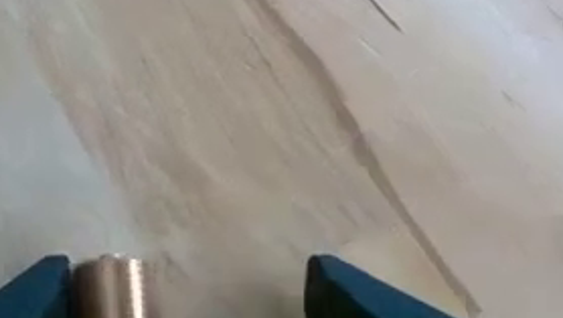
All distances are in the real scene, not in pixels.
### How long would a straight line from the spot at pixel (377, 100) to the spot at pixel (221, 102) be? Tell me briefly.
3 cm

### Estimate the true distance between the spot at pixel (233, 258) and the spot at pixel (531, 254). Tell me briefly.
Around 5 cm, point to point.

### For this image, determine the depth of the spot at pixel (233, 258). Answer in a sentence.
It's roughly 12 cm from the lens.

### I'd like the distance from the camera to the spot at pixel (531, 254). Tell me briefly.
Close to 13 cm.

### Distance, the spot at pixel (163, 29) to the spot at pixel (412, 124)? Tell me briefly.
About 5 cm apart.

### Where along the depth axis is the spot at pixel (163, 29), counting from the camera? Tell me briefly.
13 cm, roughly.

### What's the depth to the spot at pixel (412, 124)? Tell me briefly.
13 cm or so.

### Estimate how far from the lens the spot at pixel (377, 100) is. Tell me briefly.
Maybe 13 cm.

